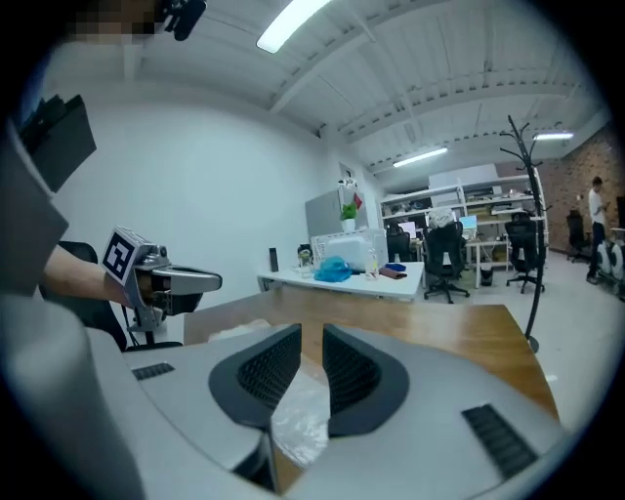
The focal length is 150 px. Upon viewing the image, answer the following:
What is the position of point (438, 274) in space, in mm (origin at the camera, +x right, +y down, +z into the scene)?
(1608, 330, 1499)

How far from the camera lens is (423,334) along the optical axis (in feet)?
0.842

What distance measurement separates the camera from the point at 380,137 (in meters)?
2.213

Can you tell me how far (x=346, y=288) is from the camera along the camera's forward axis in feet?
2.047

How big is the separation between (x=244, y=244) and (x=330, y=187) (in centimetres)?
142.7

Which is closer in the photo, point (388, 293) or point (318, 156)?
point (388, 293)

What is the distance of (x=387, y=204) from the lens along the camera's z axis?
3360mm

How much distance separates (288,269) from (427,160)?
4043mm

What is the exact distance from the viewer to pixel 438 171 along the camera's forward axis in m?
2.600

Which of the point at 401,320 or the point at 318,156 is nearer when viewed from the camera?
the point at 401,320

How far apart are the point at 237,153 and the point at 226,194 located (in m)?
0.444

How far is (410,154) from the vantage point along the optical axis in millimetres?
2653

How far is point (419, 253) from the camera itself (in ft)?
7.717

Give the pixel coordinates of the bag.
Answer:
(298, 421)

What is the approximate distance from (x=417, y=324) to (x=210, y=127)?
187.3 cm

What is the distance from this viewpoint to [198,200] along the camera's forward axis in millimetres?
948

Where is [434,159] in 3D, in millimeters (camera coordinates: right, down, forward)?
(2935, -2131, 2588)

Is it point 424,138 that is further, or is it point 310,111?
point 424,138
